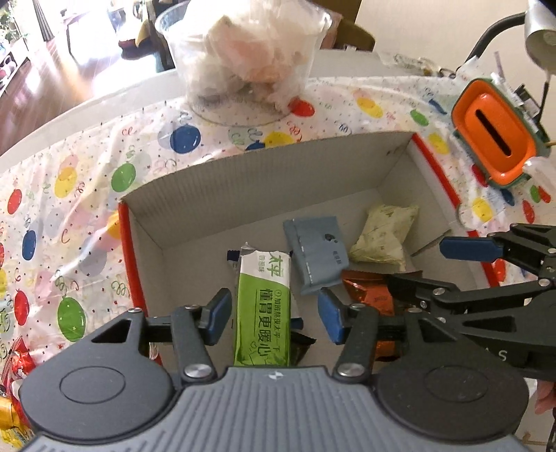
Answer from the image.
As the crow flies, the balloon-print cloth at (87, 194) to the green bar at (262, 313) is 28.0 centimetres.
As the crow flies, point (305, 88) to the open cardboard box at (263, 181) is 26.6 centimetres.
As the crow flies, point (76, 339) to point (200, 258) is 18.2 centimetres.
